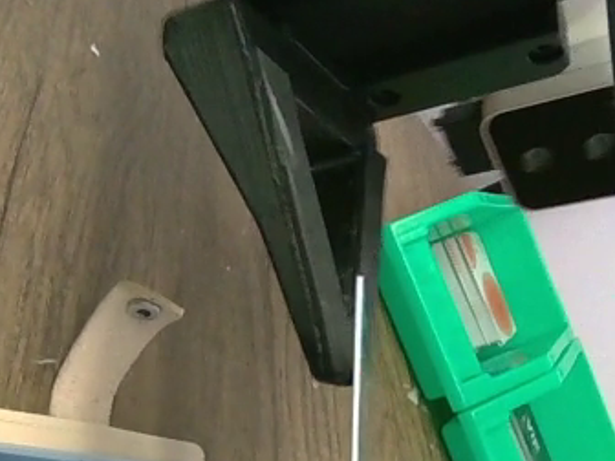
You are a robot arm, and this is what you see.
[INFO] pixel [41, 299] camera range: 22.9 centimeters
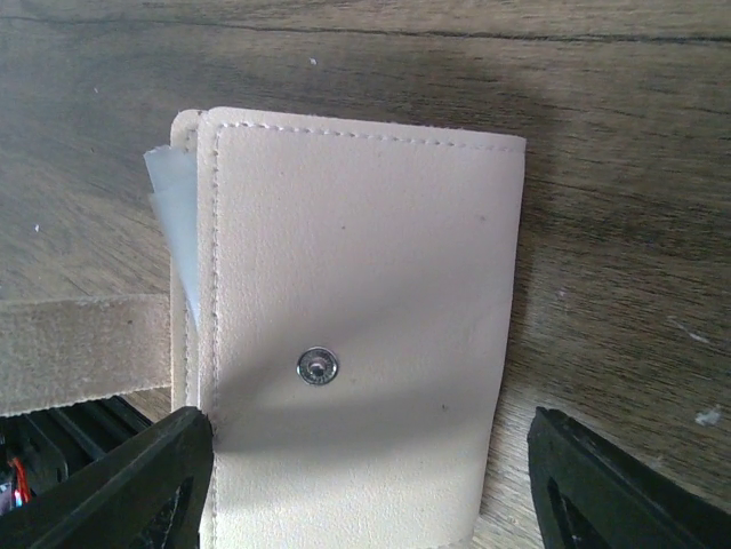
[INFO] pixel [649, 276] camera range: 9.6 centimeters
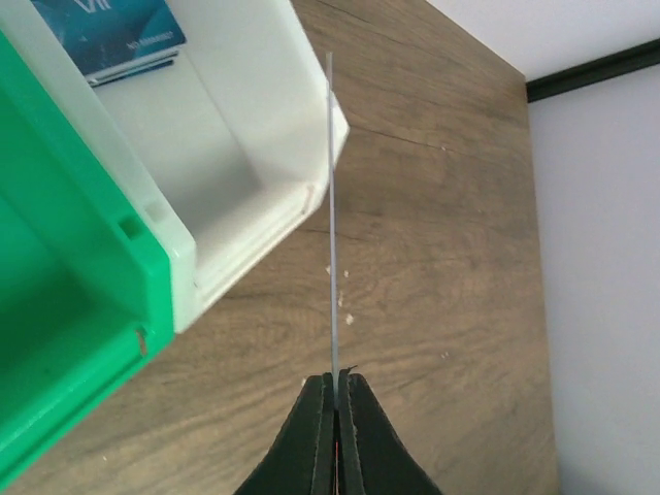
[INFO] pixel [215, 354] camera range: 23.6 centimeters
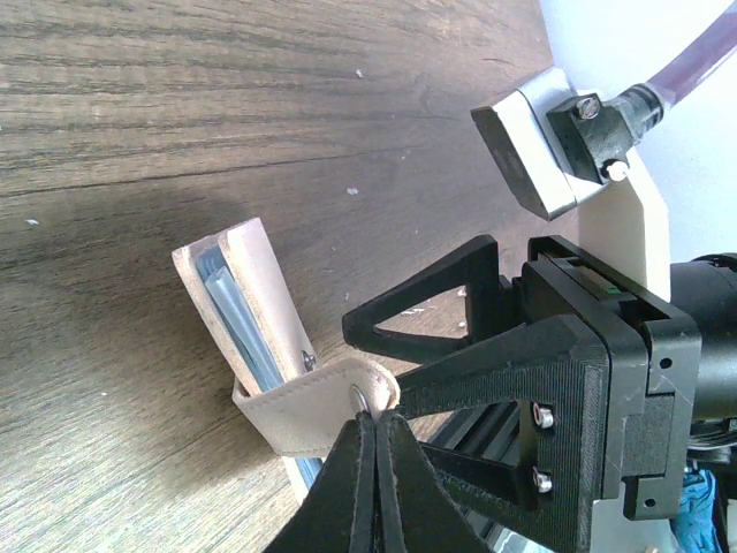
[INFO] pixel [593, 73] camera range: 61.6 centimeters
